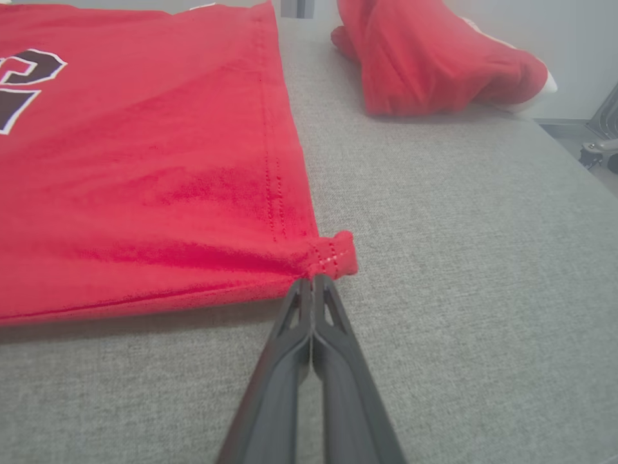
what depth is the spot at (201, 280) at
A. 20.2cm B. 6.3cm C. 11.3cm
C.
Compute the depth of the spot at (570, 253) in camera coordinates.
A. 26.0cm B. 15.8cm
B.
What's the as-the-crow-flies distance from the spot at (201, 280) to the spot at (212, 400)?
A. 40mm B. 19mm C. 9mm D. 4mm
A.
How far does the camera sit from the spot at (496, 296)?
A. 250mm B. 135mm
B.
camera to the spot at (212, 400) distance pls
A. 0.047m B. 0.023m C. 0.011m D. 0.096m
D.
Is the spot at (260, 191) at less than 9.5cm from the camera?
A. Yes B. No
B.
